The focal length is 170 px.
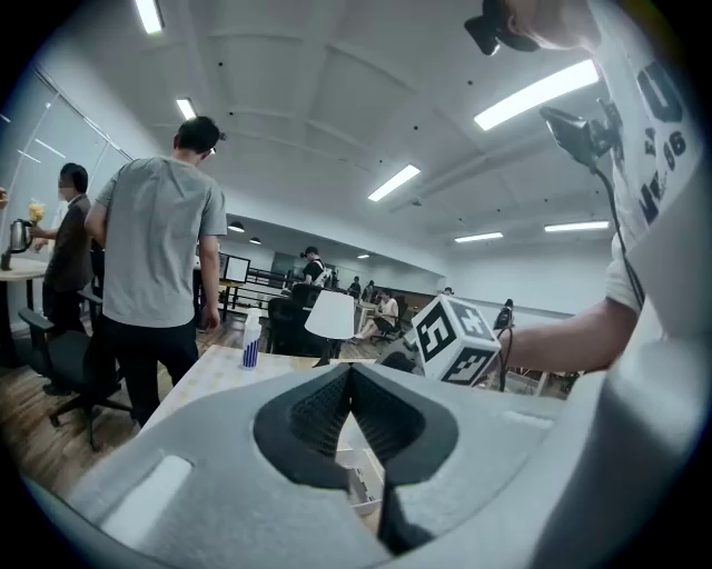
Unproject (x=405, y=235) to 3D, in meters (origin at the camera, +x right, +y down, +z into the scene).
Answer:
(1.529, -1.340, 4.580)

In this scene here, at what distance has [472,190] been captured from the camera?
2739 mm

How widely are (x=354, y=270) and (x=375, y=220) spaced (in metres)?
1.652

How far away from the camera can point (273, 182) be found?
3.298 metres

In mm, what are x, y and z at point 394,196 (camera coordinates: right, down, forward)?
(1067, -2157, 3888)

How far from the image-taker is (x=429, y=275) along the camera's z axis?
18.555ft

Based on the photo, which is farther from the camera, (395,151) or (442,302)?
(395,151)

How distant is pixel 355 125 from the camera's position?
2.191 m

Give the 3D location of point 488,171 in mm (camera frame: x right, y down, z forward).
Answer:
(2382, -1921, 2128)

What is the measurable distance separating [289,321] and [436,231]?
5197 mm

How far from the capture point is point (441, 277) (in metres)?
5.454

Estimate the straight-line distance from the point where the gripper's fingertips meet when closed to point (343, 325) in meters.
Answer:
0.577

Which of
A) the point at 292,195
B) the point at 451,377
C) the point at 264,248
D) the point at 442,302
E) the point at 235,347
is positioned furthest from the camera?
the point at 264,248

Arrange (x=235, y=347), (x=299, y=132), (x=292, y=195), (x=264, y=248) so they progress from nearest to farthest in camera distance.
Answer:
(x=235, y=347) → (x=299, y=132) → (x=292, y=195) → (x=264, y=248)

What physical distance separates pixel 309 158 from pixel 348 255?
2.832m

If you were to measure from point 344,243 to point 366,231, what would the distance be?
68.6 centimetres

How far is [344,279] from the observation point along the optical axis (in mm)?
5074

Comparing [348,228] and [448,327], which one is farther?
[348,228]

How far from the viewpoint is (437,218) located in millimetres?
4155

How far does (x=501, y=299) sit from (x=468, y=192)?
2.833 m

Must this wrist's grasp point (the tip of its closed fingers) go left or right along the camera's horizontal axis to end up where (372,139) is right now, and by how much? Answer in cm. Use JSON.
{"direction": "right", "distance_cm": 35.0}

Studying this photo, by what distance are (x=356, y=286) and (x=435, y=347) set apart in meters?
4.825

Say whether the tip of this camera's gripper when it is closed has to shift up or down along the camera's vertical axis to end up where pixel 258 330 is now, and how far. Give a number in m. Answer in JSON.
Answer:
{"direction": "down", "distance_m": 0.135}

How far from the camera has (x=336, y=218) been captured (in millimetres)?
3880

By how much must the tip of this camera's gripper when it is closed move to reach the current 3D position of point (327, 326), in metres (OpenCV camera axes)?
(-0.103, 0.122, 0.537)

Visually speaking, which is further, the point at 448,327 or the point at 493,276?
the point at 493,276

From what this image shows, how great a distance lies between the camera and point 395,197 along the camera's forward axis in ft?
12.866
